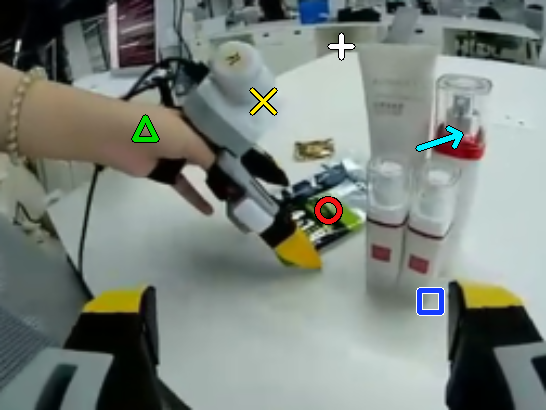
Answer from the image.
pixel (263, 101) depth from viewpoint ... 22.3 cm.
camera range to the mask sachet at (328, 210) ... 34.0 cm.
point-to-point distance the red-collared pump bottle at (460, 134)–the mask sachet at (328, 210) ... 19.0 cm.
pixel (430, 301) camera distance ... 22.2 cm.
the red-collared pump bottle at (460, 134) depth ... 16.8 cm.
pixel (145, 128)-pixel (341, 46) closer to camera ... Pixel (145, 128).
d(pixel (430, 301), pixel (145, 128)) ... 27.1 cm.
